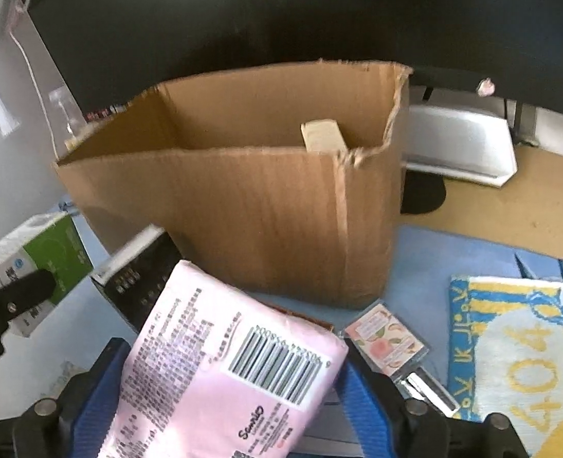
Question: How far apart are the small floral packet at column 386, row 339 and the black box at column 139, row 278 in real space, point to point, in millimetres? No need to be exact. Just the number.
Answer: 131

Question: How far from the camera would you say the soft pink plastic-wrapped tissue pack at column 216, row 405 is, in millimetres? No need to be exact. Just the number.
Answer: 88

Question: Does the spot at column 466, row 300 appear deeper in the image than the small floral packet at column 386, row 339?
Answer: Yes

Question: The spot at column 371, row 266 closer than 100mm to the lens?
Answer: No

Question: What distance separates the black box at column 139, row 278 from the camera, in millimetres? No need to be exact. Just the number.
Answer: 154

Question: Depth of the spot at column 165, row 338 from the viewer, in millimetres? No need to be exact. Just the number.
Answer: 93

